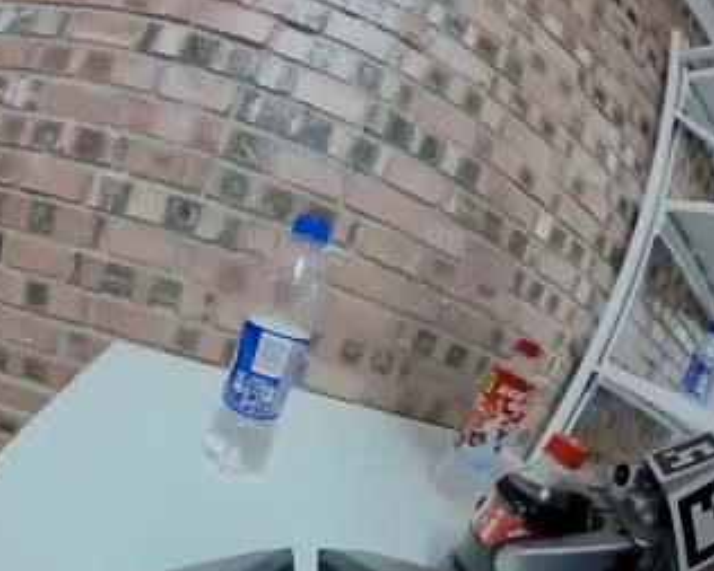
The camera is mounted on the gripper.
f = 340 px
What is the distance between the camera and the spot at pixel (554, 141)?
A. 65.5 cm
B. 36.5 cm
A
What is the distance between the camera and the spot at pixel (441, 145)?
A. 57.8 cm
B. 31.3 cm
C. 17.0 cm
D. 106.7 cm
A
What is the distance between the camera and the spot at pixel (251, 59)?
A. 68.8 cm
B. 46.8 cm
B
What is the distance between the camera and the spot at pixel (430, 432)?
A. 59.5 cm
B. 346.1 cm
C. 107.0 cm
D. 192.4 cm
A
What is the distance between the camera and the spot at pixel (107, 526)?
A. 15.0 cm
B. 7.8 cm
A
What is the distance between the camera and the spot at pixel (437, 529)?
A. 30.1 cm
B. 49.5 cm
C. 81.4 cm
A
